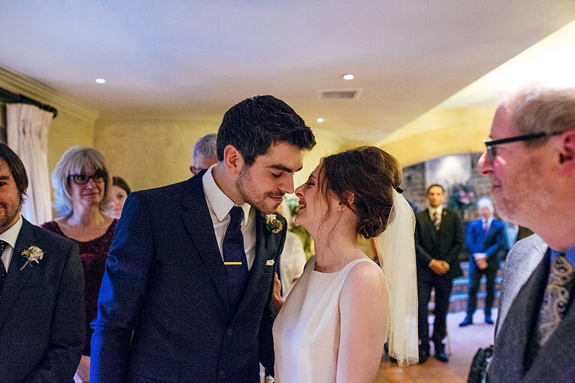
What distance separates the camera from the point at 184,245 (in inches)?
62.5

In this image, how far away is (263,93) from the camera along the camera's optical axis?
238 inches

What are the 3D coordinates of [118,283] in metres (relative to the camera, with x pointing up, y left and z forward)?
(-0.32, 0.58, 1.51)

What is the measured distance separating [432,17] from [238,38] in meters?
1.72

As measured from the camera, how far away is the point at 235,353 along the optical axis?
1605 millimetres

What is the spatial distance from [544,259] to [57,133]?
644cm

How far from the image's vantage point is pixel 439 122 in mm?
10562

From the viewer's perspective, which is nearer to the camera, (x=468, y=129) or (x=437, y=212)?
(x=437, y=212)

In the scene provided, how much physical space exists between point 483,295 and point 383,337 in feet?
30.2

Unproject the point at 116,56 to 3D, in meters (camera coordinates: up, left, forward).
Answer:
(1.40, 1.78, 4.55)

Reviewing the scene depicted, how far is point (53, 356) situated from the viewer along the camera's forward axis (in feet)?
5.69

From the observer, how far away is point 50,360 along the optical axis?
1.73 m

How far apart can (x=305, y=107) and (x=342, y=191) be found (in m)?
5.31

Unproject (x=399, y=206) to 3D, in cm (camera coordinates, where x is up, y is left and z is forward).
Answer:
(-6, -47, 186)

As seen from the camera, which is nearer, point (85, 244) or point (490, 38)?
point (85, 244)

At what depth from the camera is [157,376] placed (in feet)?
4.97

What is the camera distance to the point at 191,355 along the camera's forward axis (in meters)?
1.54

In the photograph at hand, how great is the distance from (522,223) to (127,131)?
7.36 meters

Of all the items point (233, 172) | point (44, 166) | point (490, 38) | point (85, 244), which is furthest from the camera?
point (44, 166)

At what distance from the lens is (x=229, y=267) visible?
1.65 meters

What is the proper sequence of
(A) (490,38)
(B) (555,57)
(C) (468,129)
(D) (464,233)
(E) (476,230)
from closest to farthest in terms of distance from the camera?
(B) (555,57) < (A) (490,38) < (E) (476,230) < (C) (468,129) < (D) (464,233)

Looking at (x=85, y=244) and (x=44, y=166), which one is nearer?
(x=85, y=244)

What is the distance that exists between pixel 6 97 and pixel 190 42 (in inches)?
96.8
